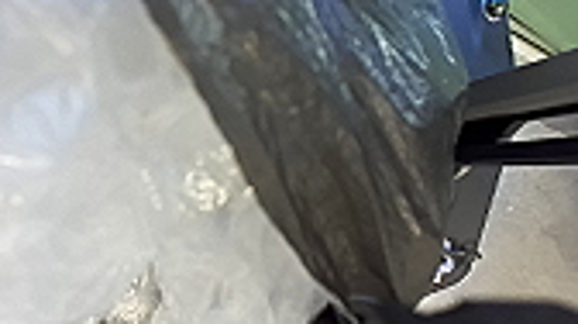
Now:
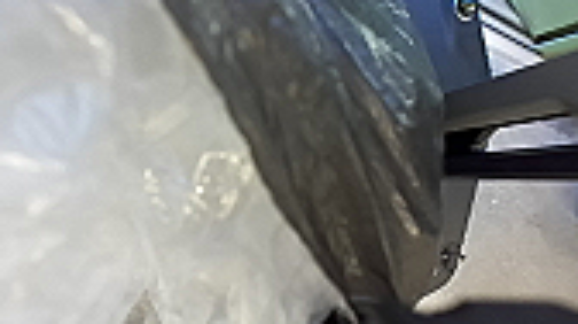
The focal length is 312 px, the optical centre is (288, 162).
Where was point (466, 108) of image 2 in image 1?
[498, 88]
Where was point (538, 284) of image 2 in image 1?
[550, 296]
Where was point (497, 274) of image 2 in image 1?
[508, 282]
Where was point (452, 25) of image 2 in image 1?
[479, 24]
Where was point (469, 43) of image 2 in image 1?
[495, 44]
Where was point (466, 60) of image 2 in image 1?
[491, 60]
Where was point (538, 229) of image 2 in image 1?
[553, 240]
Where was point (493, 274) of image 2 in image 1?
[504, 281]
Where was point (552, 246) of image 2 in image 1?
[567, 258]
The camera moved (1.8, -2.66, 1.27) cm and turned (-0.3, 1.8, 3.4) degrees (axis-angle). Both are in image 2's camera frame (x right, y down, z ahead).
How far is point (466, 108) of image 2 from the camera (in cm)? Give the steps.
Match in image 1: (498, 88)
Lens distortion: small
With the camera's turn undone = (498, 88) rotated by (0.3, -1.8, -3.4) degrees = (480, 76)
Shift in y = 76 - 108 = -32 px
Pixels from centre = 76 - 162 = -86 px
Depth = (focal length * move down - pixels from centre * move ahead) / shift = (312 * (-2.66) - (-86) * 1.27) / (-32) = (-829.92 - (-109.22)) / (-32) = -720.7 / (-32) = 22.5 cm
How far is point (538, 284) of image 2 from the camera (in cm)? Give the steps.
Match in image 1: (550, 296)
Lens distortion: small
With the camera's turn undone = (550, 296) rotated by (0.3, -1.8, -3.4) degrees = (540, 276)
Shift in y = 276 - 284 = -8 px, too small to triangulate
Depth by eye: about 109.2 cm
